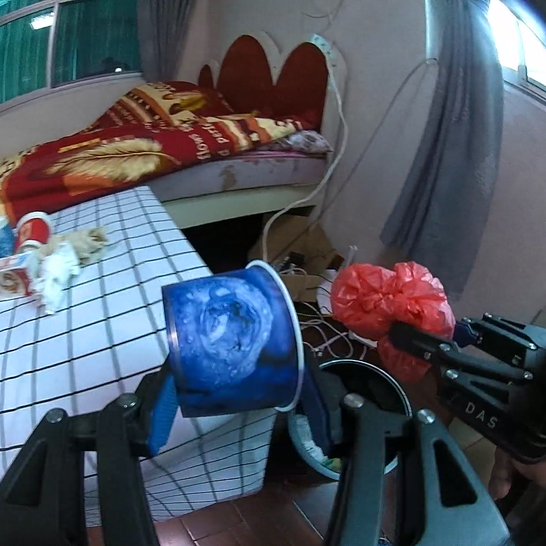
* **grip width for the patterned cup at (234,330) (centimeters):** 5.1
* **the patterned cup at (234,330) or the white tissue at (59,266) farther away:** white tissue
